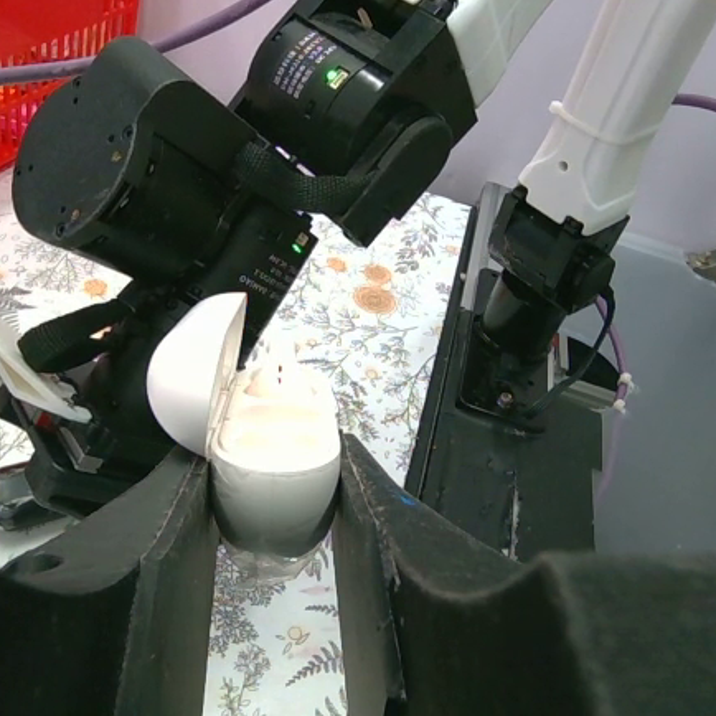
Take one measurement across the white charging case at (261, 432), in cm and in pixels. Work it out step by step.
Real size ≈ 5.1 cm
Opposite edges: (192, 311), (321, 537)
Apparent size = √((321 − 192)² + (537 − 311)²) = 260 px
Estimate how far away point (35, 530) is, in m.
0.370
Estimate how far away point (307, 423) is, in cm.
11.9
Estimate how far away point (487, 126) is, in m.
0.732
